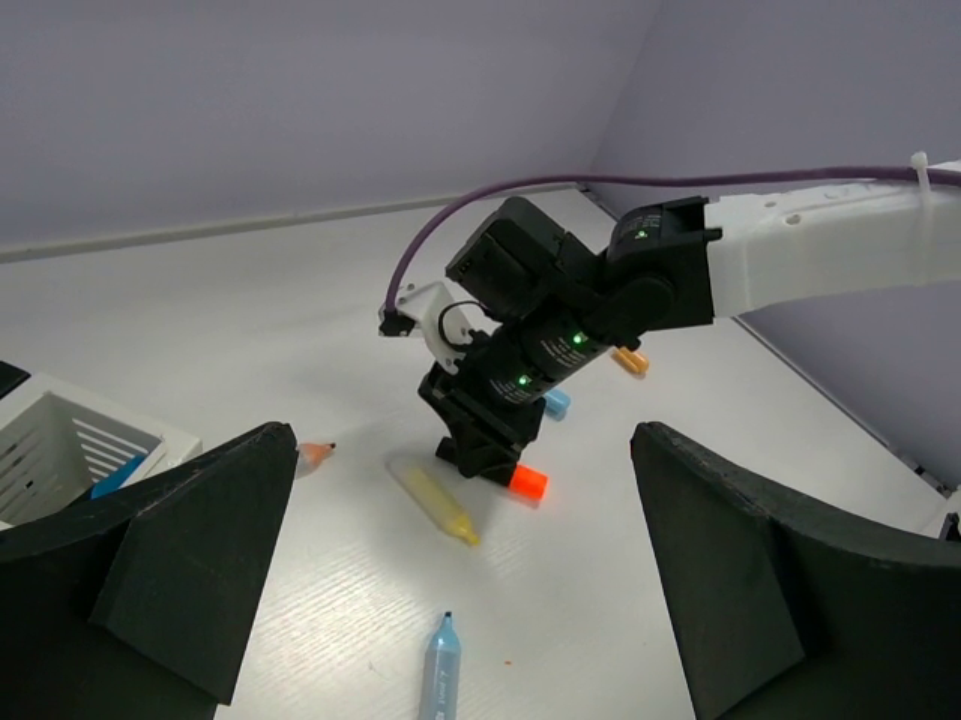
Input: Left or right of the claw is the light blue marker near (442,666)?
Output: left
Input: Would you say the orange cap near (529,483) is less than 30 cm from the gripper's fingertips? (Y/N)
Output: N.
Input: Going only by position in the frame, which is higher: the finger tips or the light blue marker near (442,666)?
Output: The finger tips.
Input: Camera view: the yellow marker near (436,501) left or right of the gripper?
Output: left
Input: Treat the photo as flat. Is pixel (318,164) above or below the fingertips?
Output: Above.
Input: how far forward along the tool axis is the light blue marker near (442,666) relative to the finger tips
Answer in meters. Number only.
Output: 0.012
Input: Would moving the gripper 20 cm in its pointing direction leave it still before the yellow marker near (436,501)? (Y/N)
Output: N.
